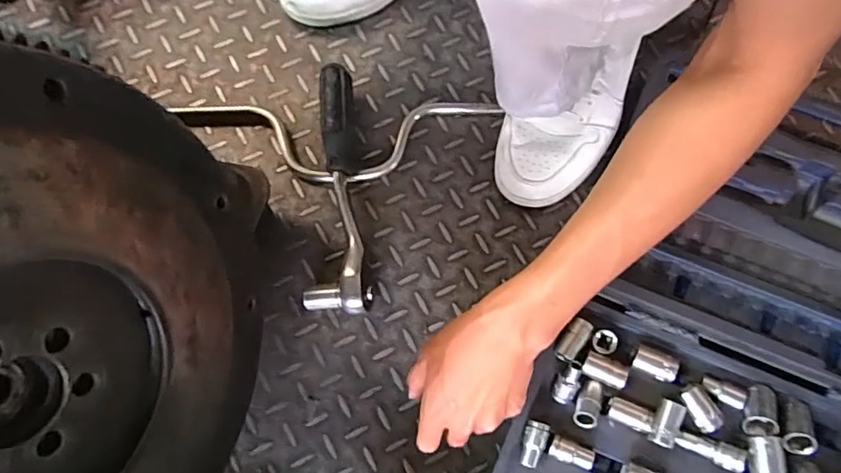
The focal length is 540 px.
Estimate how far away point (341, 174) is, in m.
0.509
